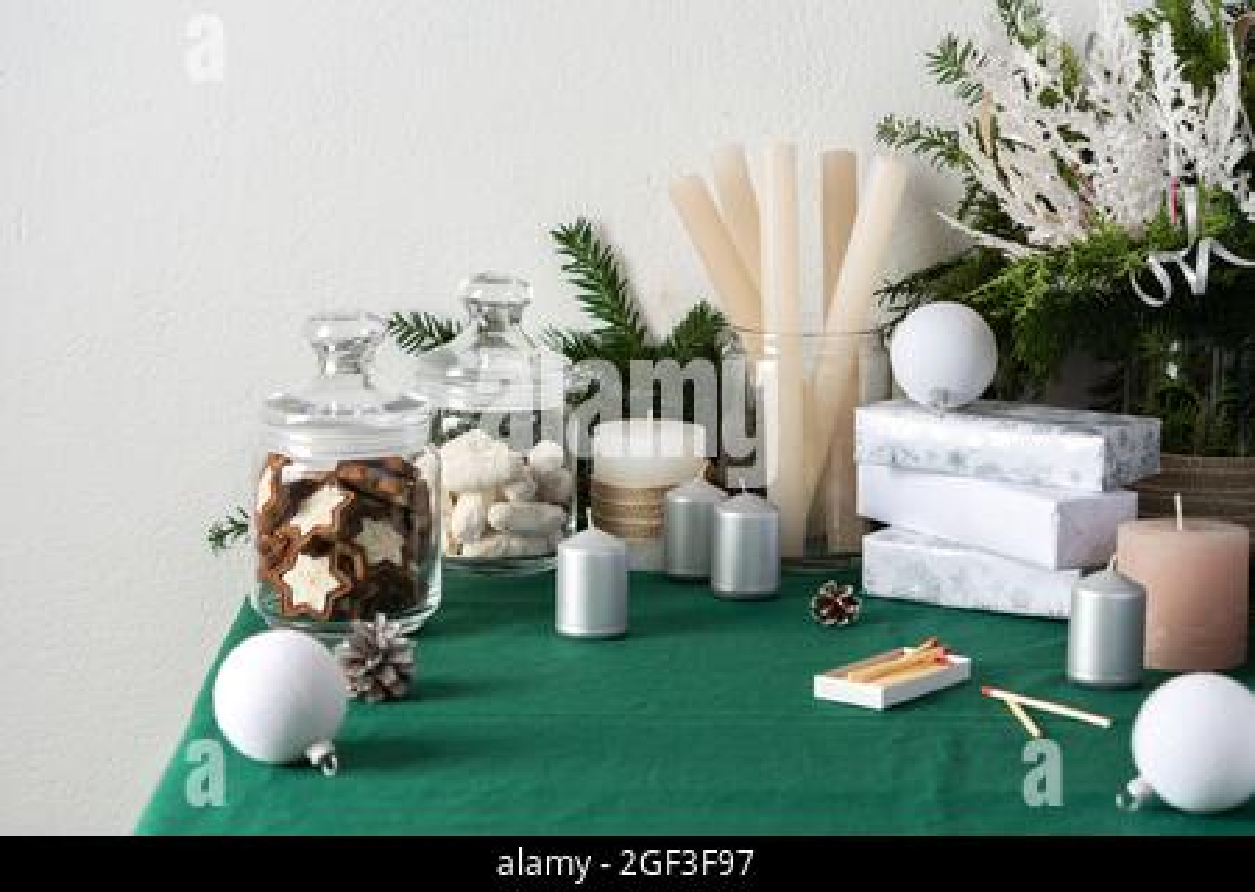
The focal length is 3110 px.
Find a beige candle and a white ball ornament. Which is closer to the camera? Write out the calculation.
Beige candle: pixel (785, 347), depth ≈ 186.6 cm
White ball ornament: pixel (283, 701), depth ≈ 151.8 cm
Depths: 151.8 < 186.6
Closer to the camera: white ball ornament
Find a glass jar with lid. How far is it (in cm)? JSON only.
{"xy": [347, 494], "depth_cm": 169.4}
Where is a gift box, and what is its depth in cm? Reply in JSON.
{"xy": [1010, 444], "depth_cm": 175.2}
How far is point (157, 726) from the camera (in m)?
2.065
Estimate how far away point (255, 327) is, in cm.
199.8
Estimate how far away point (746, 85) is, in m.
1.977
